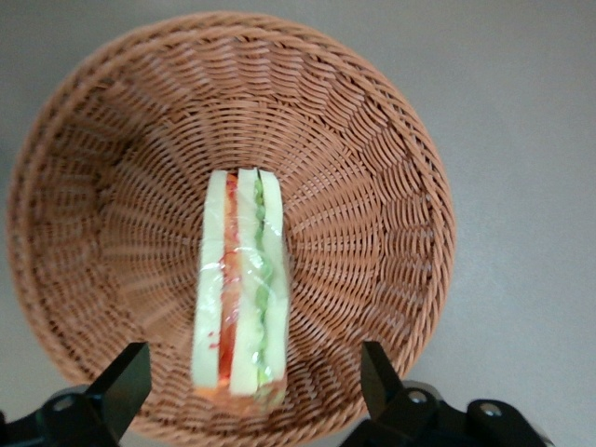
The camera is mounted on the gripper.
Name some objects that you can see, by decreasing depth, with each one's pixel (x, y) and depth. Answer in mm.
brown wicker basket: [109, 180], 270 mm
wrapped sandwich: [239, 355], 170 mm

